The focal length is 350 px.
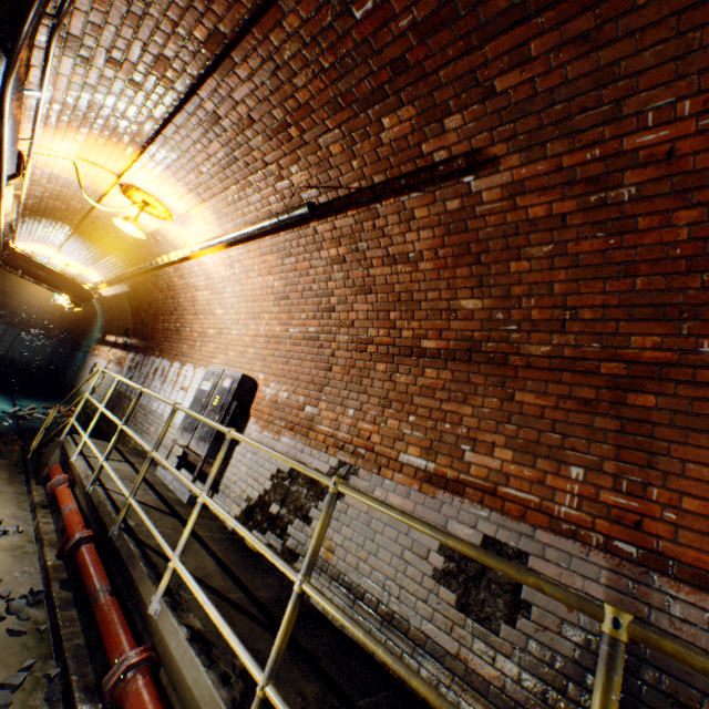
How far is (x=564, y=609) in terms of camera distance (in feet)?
7.16

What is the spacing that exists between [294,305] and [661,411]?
13.1 ft

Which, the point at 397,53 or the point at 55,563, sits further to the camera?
the point at 55,563

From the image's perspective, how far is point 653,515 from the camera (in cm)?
210

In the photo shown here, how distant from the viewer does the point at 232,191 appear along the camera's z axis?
4426 millimetres

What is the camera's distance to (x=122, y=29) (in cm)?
265

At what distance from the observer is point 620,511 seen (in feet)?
7.22

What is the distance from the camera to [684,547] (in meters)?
1.97

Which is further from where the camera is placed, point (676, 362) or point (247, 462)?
point (247, 462)

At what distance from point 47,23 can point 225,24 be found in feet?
4.35

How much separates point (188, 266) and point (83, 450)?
359cm

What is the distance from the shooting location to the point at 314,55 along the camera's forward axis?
240cm

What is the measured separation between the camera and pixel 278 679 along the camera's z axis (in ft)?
7.07

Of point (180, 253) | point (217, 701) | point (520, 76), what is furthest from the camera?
point (180, 253)

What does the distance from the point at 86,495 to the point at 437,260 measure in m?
5.15

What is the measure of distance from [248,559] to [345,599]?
47.1 inches

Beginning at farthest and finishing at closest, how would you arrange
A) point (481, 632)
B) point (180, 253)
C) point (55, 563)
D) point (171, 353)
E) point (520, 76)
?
point (171, 353)
point (180, 253)
point (55, 563)
point (481, 632)
point (520, 76)

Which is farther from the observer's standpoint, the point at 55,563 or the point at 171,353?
the point at 171,353

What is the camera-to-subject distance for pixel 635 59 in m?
1.83

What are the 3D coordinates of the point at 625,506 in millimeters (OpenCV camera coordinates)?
(1676, 942, 2193)

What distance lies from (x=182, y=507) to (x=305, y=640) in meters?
2.67

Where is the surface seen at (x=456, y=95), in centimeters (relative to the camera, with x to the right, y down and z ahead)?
(69, -174, 238)

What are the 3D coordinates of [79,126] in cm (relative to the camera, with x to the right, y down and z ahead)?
(-310, -257, 400)
